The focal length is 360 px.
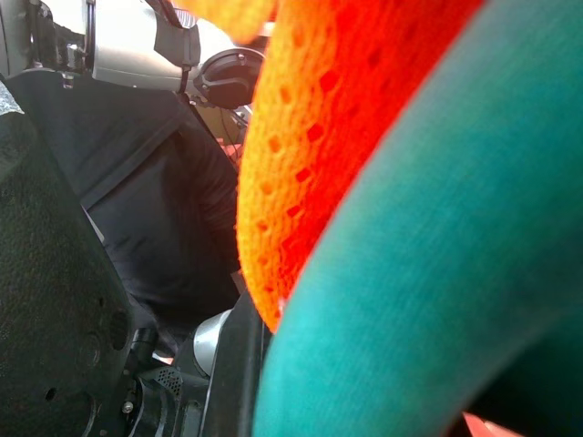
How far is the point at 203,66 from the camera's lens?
0.30 meters

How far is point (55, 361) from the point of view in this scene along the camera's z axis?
187 mm

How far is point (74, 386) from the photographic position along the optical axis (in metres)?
0.20

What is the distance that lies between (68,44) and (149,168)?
298 millimetres

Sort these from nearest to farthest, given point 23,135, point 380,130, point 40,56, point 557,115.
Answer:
point 557,115 → point 380,130 → point 23,135 → point 40,56

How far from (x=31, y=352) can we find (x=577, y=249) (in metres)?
0.22

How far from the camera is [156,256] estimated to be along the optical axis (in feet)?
1.89

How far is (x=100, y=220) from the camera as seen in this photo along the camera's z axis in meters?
0.52

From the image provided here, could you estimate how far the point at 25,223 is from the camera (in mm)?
177

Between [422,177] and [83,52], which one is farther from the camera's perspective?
[83,52]

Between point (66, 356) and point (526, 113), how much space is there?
23.2 centimetres

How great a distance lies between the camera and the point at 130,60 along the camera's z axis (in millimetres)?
278

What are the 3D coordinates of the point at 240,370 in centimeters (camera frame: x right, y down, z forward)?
(-0.9, 2.9, 6.7)

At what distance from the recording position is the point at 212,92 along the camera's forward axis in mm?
309

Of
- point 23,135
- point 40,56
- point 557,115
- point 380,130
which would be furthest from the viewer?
point 40,56

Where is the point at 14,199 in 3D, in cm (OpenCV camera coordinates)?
(-13.2, -0.9, 17.2)

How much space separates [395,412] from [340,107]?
0.167ft

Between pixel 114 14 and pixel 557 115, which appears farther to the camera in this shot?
pixel 114 14

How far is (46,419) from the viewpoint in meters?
0.18

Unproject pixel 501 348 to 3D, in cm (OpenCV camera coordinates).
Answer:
(3.2, 1.9, 5.3)

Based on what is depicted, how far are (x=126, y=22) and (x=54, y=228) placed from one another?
0.567 feet

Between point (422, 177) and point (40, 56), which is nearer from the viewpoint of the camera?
point (422, 177)
